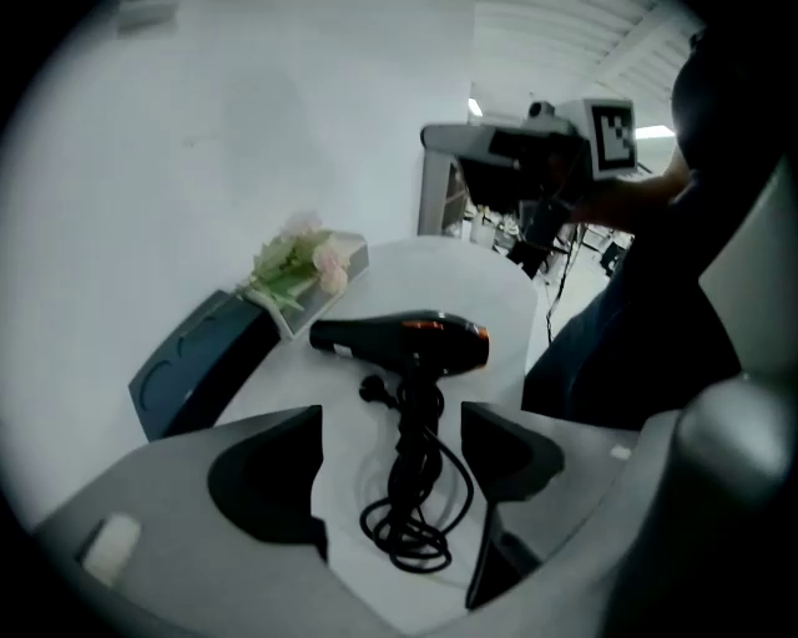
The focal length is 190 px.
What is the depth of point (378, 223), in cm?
67.3
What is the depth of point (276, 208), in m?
0.325
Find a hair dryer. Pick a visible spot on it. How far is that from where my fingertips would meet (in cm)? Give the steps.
Where the fingertips would meet: at (411, 402), depth: about 11.0 cm
Hair dryer: at (433, 344), depth: about 21.8 cm
Ahead = object depth - fingertip depth = 21.8 - 11.0 = 10.8 cm
Right of the fingertips: about 3.3 cm
Down from the fingertips: about -2.0 cm
Distance = sqrt(ahead^2 + right^2 + down^2) = sqrt(10.8^2 + 3.3^2 + (-2.0)^2) = 11.5 cm
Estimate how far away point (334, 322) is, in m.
0.261
